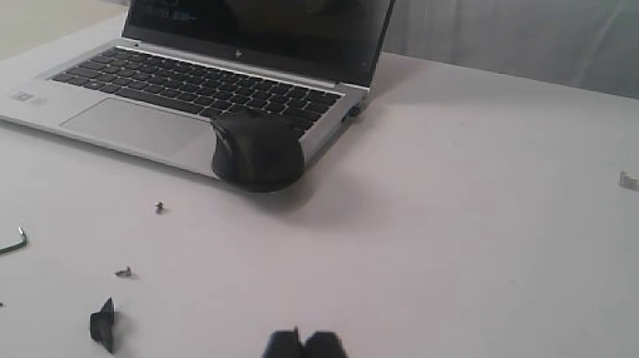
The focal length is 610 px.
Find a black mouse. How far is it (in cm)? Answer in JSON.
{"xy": [257, 158], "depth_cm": 44.0}
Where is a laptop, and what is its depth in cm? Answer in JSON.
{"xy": [261, 25], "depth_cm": 64.0}
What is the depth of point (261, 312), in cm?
36.2
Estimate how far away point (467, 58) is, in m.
0.800
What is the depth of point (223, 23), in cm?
65.1
